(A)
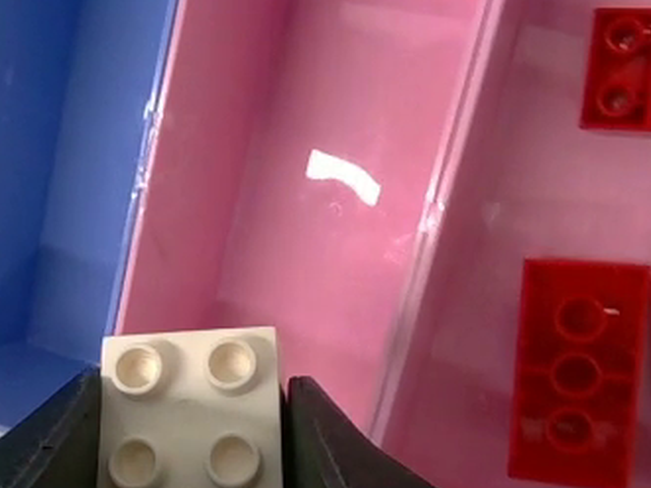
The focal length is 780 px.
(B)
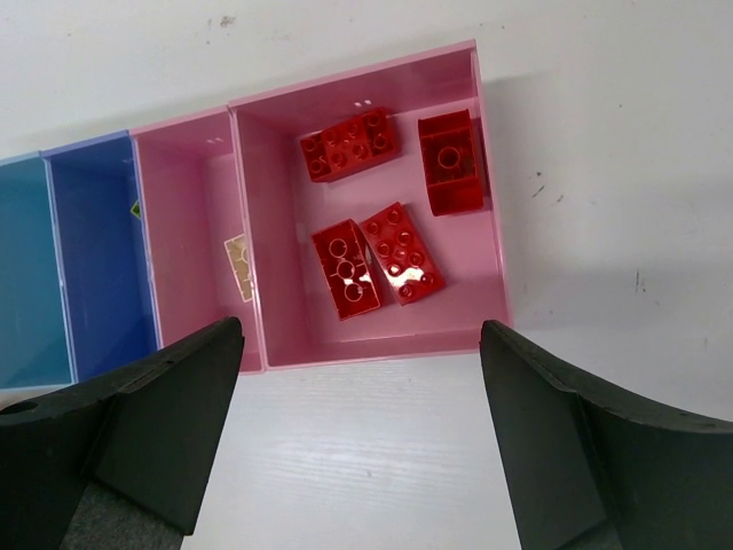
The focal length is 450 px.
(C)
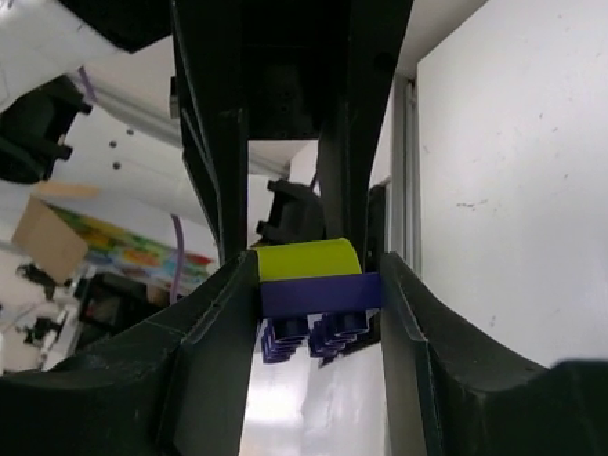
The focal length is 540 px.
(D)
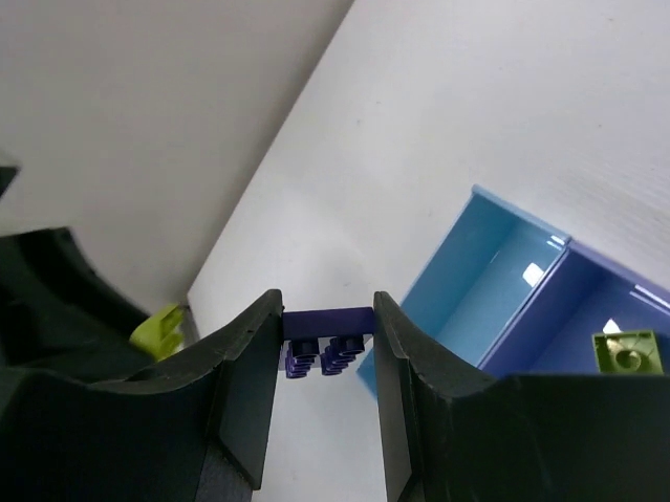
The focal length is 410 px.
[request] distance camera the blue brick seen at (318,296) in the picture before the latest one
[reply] 138 millimeters
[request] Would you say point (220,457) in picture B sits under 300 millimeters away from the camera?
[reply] No
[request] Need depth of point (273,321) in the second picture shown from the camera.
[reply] 284 millimeters
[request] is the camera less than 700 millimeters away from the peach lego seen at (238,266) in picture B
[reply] Yes
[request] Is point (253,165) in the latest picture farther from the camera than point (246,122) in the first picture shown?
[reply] Yes
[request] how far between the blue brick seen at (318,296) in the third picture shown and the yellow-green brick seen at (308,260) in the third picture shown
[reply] 29 millimeters
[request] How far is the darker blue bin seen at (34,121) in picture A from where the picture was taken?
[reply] 264 millimeters
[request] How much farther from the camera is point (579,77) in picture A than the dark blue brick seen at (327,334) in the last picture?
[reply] 97 millimeters
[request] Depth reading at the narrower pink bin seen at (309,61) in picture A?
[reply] 254 millimeters
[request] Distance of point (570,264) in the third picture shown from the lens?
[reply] 394 millimeters
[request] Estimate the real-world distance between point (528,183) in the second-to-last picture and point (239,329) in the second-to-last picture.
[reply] 404 millimeters
